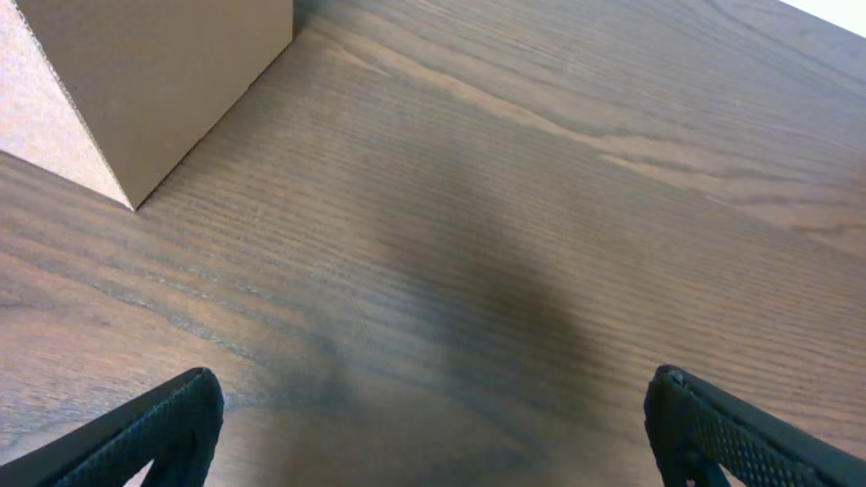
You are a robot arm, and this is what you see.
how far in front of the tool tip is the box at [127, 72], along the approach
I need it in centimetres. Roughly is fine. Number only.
9
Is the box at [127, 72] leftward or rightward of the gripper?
left
